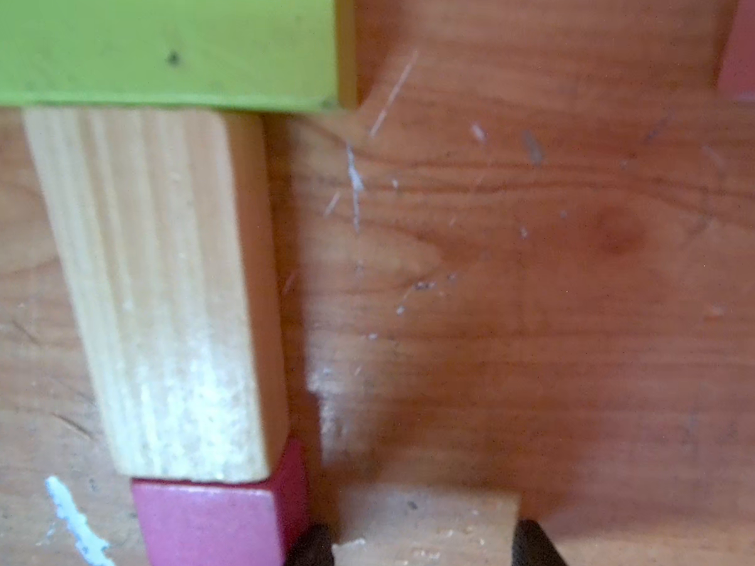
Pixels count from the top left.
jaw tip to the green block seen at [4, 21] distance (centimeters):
11.1
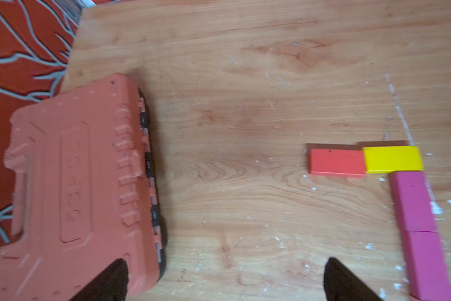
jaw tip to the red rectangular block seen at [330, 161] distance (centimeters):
19.7
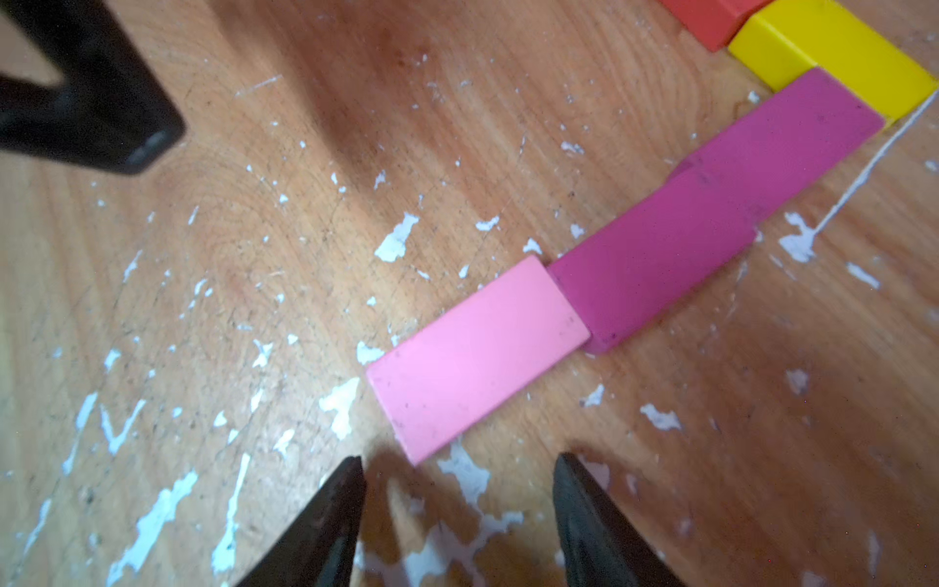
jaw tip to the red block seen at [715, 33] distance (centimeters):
18.2
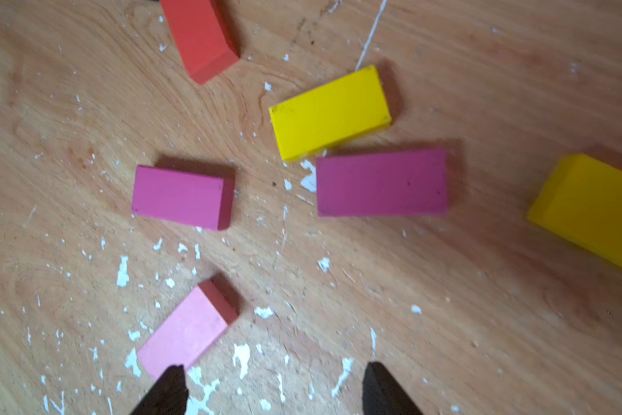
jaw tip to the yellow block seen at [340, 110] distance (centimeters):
12.1
